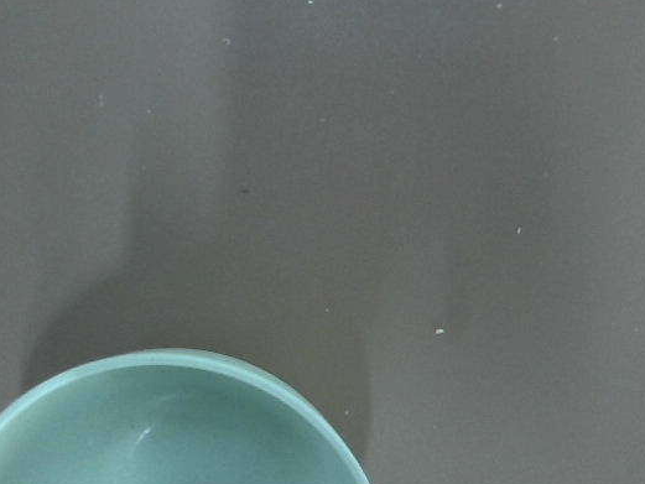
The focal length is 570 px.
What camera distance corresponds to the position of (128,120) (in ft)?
0.697

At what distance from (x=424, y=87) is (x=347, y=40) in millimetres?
34

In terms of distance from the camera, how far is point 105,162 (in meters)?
0.214

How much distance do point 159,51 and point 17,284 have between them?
0.342 feet

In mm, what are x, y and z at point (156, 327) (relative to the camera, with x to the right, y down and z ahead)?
(-64, 33, 220)

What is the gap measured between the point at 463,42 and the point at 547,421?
150 millimetres

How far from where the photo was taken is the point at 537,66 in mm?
218

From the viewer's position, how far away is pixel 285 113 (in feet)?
0.706

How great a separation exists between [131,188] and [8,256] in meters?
0.055

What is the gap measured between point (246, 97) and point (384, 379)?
121mm

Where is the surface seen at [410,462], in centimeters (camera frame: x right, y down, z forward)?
(3.5, 8.8, 22.9)

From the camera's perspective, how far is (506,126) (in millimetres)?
220

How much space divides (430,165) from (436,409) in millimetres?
95

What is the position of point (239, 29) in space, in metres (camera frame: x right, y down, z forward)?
(-0.031, -0.079, 0.212)

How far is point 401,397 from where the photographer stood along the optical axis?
0.744 feet

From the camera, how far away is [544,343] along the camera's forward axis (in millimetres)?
228

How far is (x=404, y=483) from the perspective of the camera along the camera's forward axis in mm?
230

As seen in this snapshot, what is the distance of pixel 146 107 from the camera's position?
0.697 feet
